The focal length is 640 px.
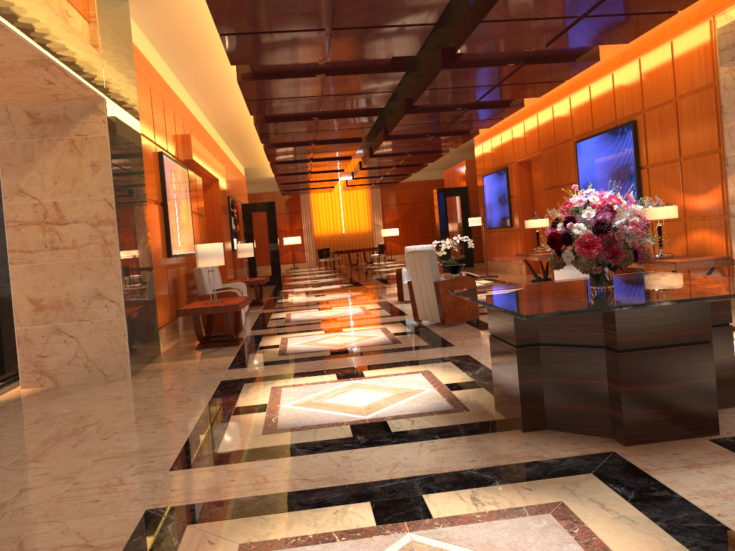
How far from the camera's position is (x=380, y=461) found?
131 inches

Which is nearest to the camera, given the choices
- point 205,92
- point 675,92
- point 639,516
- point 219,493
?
point 639,516

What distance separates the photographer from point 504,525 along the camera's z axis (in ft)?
8.23

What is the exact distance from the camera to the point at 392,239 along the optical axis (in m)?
31.0

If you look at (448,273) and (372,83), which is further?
(448,273)

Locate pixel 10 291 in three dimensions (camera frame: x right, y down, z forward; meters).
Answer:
(-3.99, 0.46, 7.11)

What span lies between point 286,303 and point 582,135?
21.2 ft

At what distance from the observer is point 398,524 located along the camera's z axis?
259 cm

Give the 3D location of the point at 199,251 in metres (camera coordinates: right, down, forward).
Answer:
(-2.02, 0.02, 7.66)

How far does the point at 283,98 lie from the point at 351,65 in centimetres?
151

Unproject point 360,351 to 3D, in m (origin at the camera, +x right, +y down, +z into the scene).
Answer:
(-0.07, 1.06, 6.66)

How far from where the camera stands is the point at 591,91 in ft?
35.2

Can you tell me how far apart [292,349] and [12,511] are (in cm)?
417

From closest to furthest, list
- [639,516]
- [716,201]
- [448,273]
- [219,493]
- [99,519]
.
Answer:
[639,516] → [99,519] → [219,493] → [716,201] → [448,273]

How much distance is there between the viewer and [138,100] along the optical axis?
7.75 meters

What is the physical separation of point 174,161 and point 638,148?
271 inches

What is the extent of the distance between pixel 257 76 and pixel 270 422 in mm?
5135

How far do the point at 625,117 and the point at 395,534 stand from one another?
28.9 ft

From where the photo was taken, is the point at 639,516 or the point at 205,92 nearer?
the point at 639,516

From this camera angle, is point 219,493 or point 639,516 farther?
point 219,493

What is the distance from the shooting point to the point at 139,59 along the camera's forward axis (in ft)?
26.7

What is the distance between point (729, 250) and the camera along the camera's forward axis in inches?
302

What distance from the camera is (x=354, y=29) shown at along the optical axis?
6.42 metres
